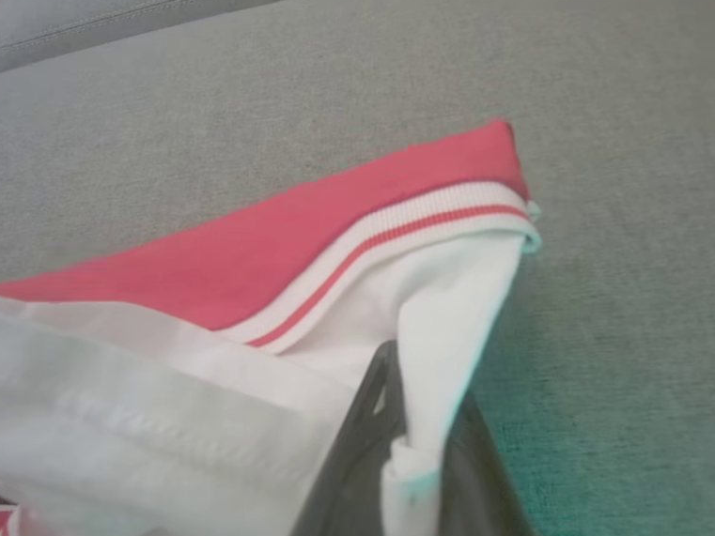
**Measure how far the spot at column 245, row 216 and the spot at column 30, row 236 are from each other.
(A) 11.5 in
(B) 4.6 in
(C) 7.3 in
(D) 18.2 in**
(B)

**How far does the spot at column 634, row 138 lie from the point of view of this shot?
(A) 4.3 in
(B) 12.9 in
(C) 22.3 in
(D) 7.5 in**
(D)

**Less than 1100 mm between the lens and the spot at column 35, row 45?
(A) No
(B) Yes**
(B)

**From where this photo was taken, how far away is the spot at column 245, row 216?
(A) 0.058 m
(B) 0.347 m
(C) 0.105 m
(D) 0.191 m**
(D)

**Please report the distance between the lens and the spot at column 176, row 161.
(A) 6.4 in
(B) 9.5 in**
(B)

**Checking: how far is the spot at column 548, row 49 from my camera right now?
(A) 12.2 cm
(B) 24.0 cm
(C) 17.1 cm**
(B)

